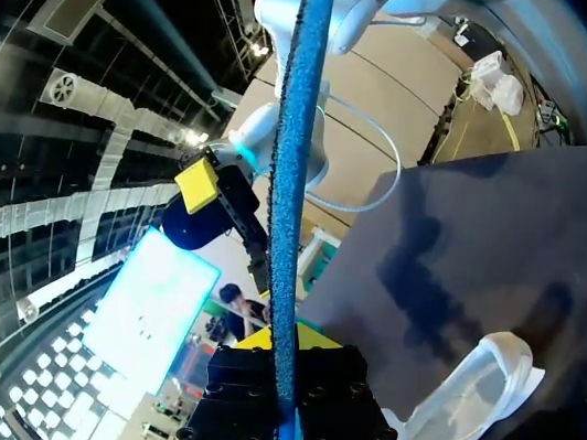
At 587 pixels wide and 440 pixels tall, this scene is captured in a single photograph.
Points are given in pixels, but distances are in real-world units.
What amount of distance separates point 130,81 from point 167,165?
3.472 meters

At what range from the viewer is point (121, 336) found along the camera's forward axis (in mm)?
1060

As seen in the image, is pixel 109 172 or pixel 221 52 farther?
pixel 221 52

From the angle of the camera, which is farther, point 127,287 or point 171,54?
point 171,54

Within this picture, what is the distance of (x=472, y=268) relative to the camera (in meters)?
0.313

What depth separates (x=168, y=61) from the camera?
3940 millimetres

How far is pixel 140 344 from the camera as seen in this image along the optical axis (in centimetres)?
110.0

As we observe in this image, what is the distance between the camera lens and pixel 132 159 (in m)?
4.828

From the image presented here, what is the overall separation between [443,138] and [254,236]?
8.418 feet

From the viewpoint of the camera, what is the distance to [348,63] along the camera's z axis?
74.85 inches

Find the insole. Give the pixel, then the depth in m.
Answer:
(295, 185), 0.052 m

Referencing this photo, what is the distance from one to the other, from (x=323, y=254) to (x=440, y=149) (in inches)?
63.42

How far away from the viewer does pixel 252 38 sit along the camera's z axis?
5.468 meters

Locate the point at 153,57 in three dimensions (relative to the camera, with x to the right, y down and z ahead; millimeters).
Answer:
(-2961, -3592, 3457)

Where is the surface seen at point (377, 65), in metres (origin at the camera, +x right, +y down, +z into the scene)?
(0.869, -1.603, 1.906)

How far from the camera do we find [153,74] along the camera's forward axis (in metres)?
3.844

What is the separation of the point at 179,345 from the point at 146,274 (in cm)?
53.1

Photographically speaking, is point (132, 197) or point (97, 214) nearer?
point (97, 214)

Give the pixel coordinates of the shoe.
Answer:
(478, 400)
